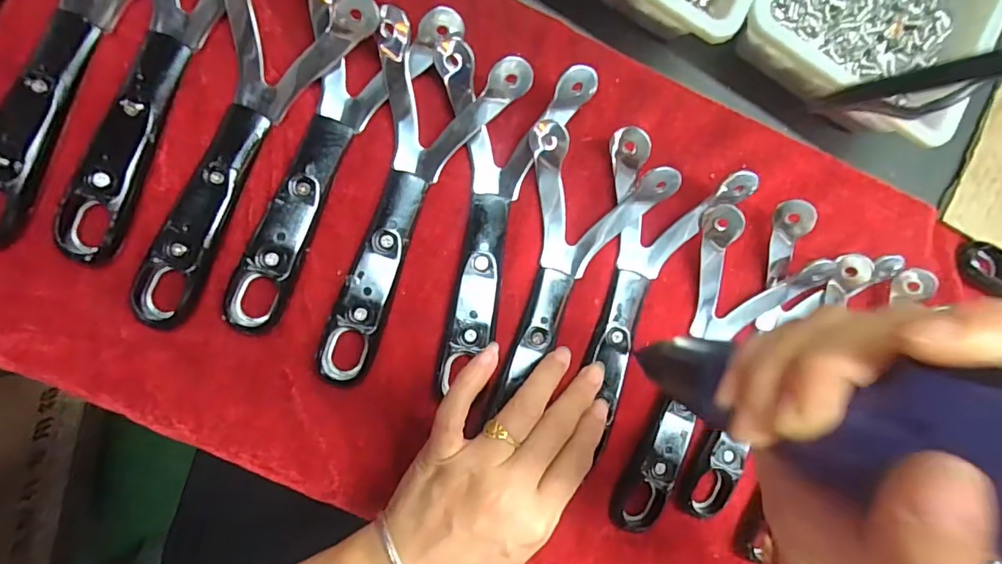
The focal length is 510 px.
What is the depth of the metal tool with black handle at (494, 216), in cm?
29.2
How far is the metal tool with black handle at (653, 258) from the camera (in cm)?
30.8
